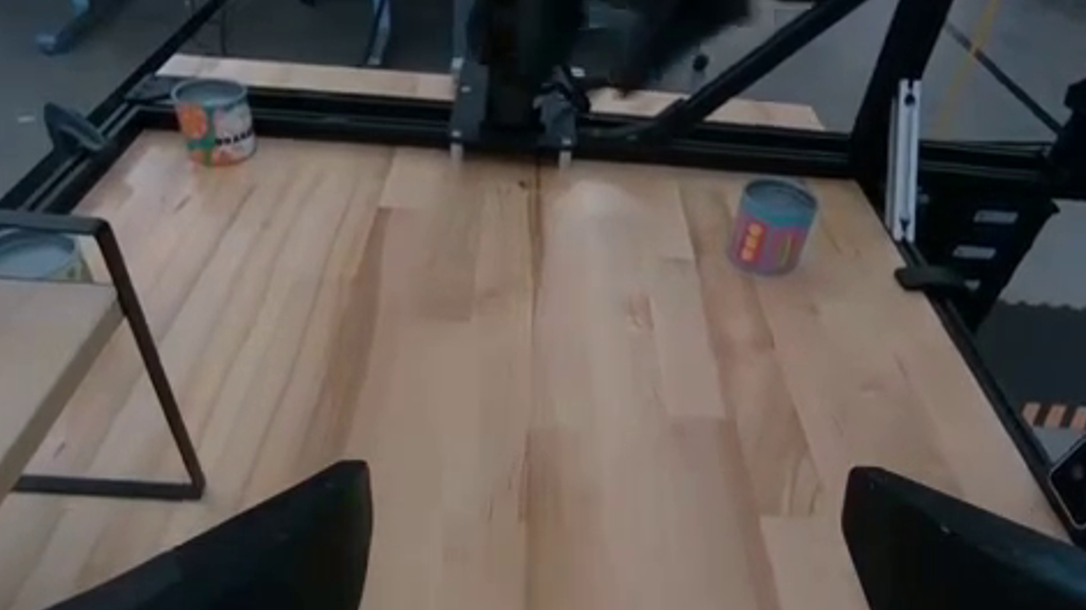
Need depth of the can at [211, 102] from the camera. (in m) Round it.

The distance between the lens and the can at [211, 102] is 0.67 m.

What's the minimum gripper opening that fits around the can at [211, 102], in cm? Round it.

The span of the can at [211, 102] from edge to edge is 6 cm.

